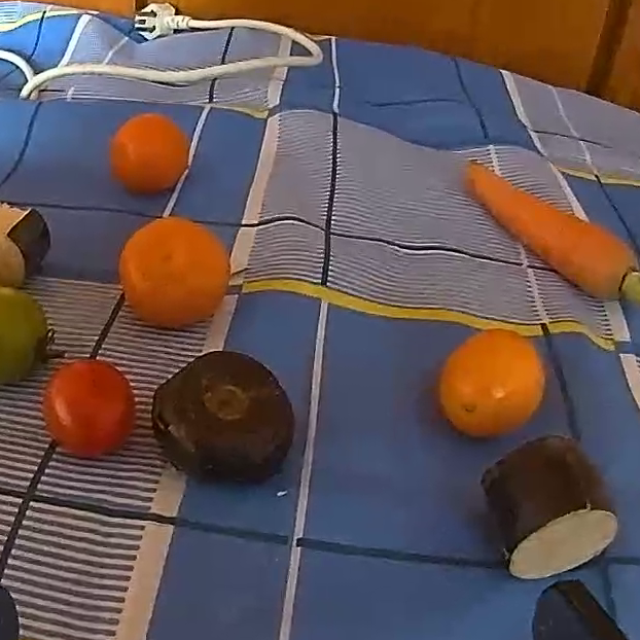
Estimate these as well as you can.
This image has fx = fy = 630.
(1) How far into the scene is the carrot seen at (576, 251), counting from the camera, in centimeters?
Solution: 25.7 centimeters.
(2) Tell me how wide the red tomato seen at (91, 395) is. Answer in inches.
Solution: 1.1 inches.
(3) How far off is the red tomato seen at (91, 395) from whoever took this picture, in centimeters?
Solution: 18.1 centimeters.
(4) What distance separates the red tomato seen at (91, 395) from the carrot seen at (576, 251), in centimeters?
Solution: 21.5 centimeters.
